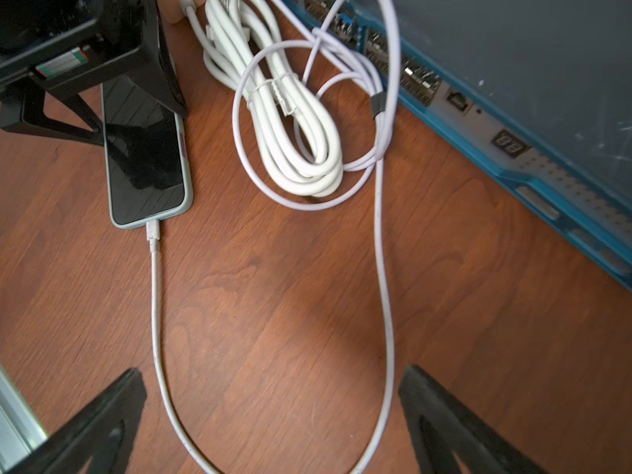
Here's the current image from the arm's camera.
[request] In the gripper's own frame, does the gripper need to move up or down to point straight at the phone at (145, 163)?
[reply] Up
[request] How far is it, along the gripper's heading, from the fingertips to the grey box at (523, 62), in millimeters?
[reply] About 100 millimeters
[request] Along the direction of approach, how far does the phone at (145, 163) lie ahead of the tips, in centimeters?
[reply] About 16.5 centimeters
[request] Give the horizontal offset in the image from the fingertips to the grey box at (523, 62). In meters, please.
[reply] Right 0.128 meters
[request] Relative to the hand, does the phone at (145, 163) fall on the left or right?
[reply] Left
